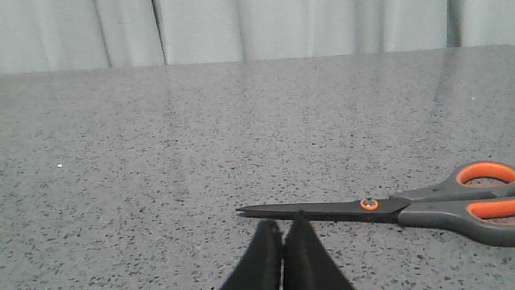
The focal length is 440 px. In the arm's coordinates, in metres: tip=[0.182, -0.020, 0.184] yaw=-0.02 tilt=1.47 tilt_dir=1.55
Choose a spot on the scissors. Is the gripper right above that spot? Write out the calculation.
Scissors: pixel (417, 209)
Going straight down, the gripper lands: below the picture
Error right in the picture: about 0.078 m
Error up in the picture: about 0.119 m
Picture right, in the arm's axes = (cos(yaw), sin(yaw)) = (cos(-0.02), sin(-0.02)) = (1.000, -0.020)
Picture up, in the arm's axes = (-sin(yaw), cos(yaw)) = (0.020, 1.000)
Move = error right * picture right + error up * picture up = 0.078 * (1.000, -0.020) + 0.119 * (0.020, 1.000) = (0.080, 0.117) m
Target = tip + move = (0.182, -0.020) + (0.080, 0.117) = (0.262, 0.097) m
Distance to move = sqrt(0.080^2 + 0.117^2) = 0.142 m
Lined up (within 0.02 m)? 0.142 >= 0.02, so no
